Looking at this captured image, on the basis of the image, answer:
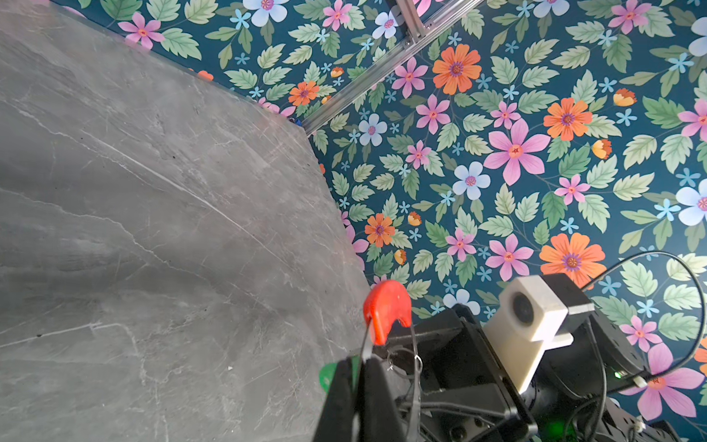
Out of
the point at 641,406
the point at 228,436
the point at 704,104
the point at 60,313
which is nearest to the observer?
the point at 60,313

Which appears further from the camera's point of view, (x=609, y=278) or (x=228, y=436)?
(x=609, y=278)

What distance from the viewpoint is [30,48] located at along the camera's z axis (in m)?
0.338

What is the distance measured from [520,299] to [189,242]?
38.6 centimetres

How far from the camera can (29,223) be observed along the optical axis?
0.275 m

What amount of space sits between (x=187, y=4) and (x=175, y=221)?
0.344 meters

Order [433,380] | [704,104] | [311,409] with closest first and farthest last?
[433,380] → [311,409] → [704,104]

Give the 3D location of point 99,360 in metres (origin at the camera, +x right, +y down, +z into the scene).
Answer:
(-0.226, 0.116, 0.278)

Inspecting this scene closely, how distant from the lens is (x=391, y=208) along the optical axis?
0.823 metres

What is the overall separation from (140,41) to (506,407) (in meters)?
0.673

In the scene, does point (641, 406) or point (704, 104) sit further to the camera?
point (641, 406)

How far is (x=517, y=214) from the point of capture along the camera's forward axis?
686 mm

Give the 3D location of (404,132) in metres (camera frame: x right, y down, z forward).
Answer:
(0.138, -0.227, 0.803)

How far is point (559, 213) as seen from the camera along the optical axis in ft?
2.121

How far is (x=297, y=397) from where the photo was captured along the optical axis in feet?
1.441

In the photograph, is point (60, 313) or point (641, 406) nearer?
point (60, 313)

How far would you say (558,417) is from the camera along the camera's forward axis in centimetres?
27.6

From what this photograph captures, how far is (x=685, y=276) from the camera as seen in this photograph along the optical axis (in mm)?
555

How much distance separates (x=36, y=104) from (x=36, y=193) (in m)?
0.103

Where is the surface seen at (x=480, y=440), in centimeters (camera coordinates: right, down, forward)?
(8.9, 14.2, 21.1)

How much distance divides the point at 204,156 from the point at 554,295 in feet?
1.634

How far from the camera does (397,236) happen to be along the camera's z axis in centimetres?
81.7

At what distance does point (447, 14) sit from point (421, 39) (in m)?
0.079
